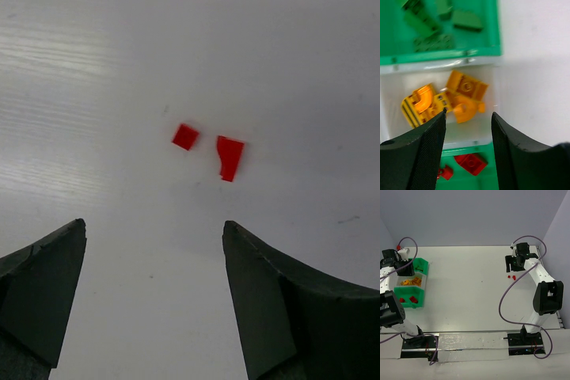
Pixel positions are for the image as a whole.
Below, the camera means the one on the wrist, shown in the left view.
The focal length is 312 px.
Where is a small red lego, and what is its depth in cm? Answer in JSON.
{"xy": [185, 137], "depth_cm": 24.1}
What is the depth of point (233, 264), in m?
0.129
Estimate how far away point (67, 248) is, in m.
0.128
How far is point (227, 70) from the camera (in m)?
0.233
